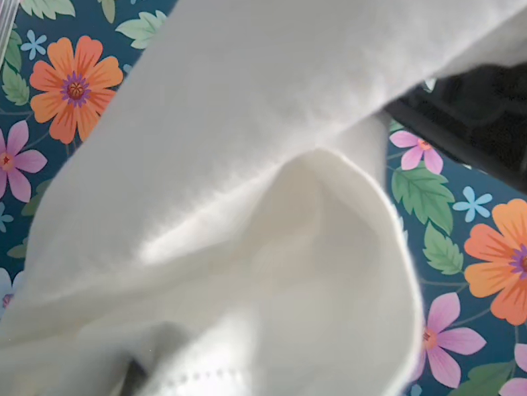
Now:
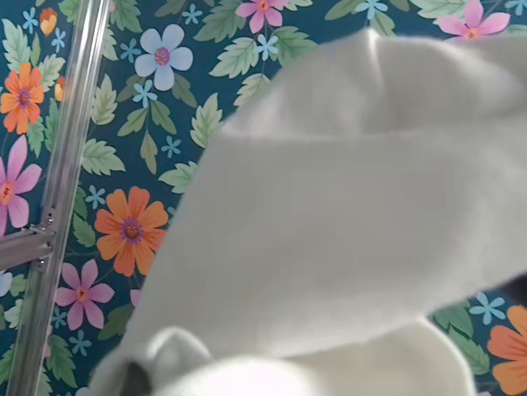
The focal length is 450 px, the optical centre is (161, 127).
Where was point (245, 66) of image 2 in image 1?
out of view
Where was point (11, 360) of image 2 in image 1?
out of view
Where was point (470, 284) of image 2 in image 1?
moved
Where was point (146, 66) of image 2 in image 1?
out of view
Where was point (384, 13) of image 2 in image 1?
out of view
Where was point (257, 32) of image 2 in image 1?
out of view
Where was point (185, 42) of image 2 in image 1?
out of view
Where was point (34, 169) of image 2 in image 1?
out of view
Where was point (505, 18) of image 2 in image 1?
out of view
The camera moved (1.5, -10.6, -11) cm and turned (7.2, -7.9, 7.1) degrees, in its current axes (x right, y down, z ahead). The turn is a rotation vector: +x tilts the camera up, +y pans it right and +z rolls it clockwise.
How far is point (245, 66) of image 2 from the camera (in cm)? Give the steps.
Match in image 1: out of view, so can't triangulate
Depth by eye ≈ 60.8 cm
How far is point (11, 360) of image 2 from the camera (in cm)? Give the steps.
Match in image 1: out of view, so can't triangulate
Depth by eye ≈ 67.3 cm
